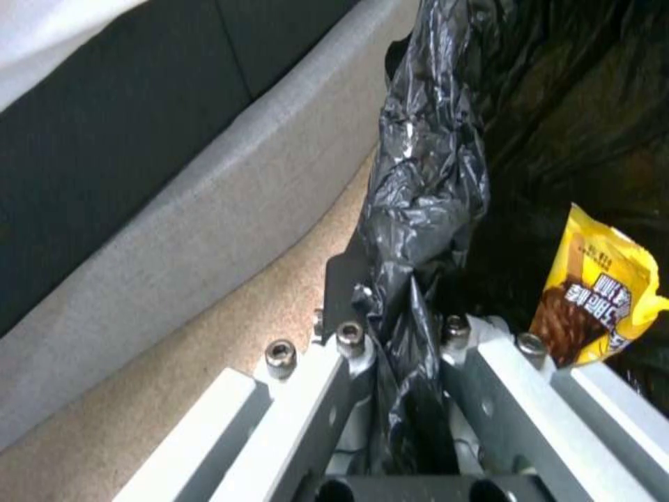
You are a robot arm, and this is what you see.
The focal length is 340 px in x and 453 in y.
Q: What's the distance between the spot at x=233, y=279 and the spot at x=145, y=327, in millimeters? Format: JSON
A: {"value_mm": 128}
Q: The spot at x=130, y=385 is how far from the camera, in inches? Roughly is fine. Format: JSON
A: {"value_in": 20}
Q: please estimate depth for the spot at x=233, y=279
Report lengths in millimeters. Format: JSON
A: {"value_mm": 486}
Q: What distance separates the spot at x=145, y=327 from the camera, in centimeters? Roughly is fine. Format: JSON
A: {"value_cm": 46}
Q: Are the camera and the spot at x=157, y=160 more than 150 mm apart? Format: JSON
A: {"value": true}
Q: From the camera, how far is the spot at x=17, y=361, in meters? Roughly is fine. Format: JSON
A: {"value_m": 0.41}
